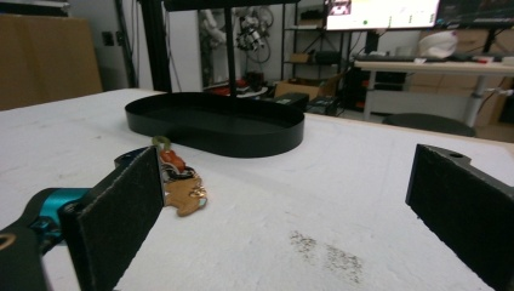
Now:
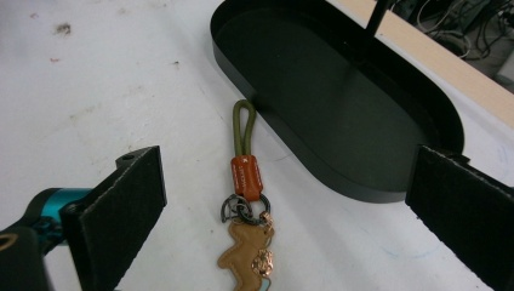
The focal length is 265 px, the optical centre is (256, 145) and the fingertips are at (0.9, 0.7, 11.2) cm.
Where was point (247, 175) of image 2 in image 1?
[171, 157]
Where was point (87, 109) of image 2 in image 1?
[12, 168]
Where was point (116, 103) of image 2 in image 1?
[44, 161]
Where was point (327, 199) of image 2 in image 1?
[238, 162]
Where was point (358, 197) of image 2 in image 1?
[257, 152]
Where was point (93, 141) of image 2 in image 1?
[20, 180]
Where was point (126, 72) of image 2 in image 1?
[51, 147]
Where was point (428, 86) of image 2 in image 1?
[279, 108]
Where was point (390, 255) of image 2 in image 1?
[290, 171]
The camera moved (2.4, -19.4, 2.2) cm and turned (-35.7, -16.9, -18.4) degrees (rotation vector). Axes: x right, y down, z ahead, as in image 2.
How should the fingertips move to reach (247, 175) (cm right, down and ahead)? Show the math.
Same point in image 1: (171, 157)
Lens distortion: small
With the camera's turn undone = (171, 157) rotated by (35.7, 16.9, 18.4) degrees = (275, -43)
Shift in y = -43 - 175 = -218 px
Pixels from centre = -43 - 145 = -188 px
Depth = (focal length * move down - pixels from centre * move ahead) / shift = (265 * (-19.4) - (-188) * 2.2) / (-218) = (-5141 - (-413.6)) / (-218) = -4727.4 / (-218) = 21.7 cm
Right of the camera = (x - centre x) * depth / focal length = (247 - 256) * 21.7 / 265 = -0.7 cm
Down from the camera = (y - centre y) * depth / focal length = (175 - 145) * 21.7 / 265 = 2.5 cm
From the fingertips = (right, down, depth) - fingertips = (-0.7, 2.5, 21.7) - (0.9, 0.7, 11.2) = (-1.6, 1.8, 10.5) cm
Between the fingers? no
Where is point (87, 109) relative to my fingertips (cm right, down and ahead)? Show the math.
Same point in image 1: (12, 168)
Lens distortion: small
With the camera's turn undone = (12, 168) rotated by (35.7, 16.9, 18.4) degrees = (124, -71)
Shift in y = -71 - 109 = -180 px
Pixels from centre = -71 - 145 = -216 px
Depth = (focal length * move down - pixels from centre * move ahead) / shift = (265 * (-19.4) - (-216) * 2.2) / (-180) = (-5141 - (-475.2)) / (-180) = -4665.8 / (-180) = 25.9 cm
Right of the camera ~ -16.7 cm
Down from the camera ~ -3.5 cm
From the fingertips = (right, down, depth) - fingertips = (-16.7, -3.5, 25.9) - (0.9, 0.7, 11.2) = (-17.6, -4.2, 14.7) cm
Between the fingers? no
